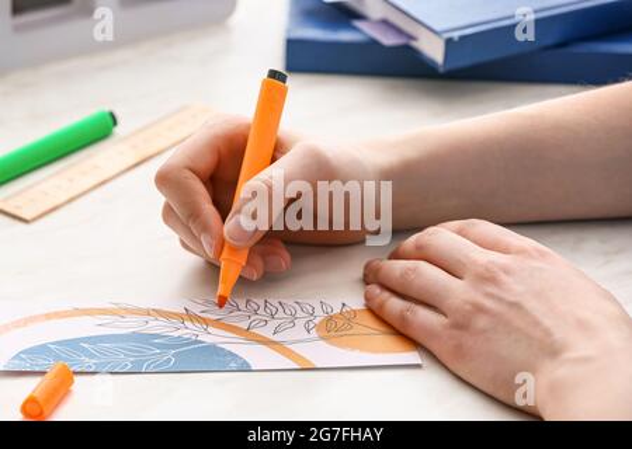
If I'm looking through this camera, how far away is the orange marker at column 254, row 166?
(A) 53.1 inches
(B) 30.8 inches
B
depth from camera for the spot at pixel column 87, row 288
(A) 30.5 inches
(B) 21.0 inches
A
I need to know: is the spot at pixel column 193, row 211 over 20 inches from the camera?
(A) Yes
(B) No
A
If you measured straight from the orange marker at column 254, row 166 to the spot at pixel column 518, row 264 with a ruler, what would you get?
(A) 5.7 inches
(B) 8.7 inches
A
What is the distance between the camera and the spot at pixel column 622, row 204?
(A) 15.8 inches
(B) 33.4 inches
B
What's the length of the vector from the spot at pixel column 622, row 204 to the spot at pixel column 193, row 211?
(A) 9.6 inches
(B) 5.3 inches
A
